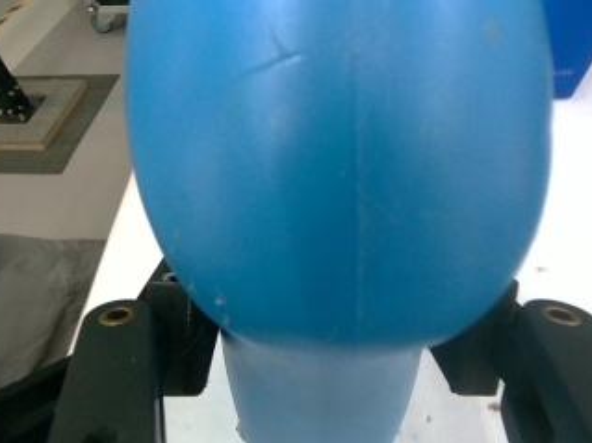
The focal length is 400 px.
Operator: Could you estimate how far the spot at pixel (x=581, y=67) is from the camera?
A) 35 cm
B) 64 cm
C) 19 cm
D) 119 cm
Robot: A
Operator: farther from camera: the spot at pixel (x=297, y=275) than the spot at pixel (x=36, y=158)?
A) Yes
B) No
Robot: B
Operator: Determine the additional camera distance of the spot at pixel (x=30, y=165) over the spot at pixel (x=362, y=154).
A) 67 cm
B) 130 cm
C) 35 cm
Robot: B
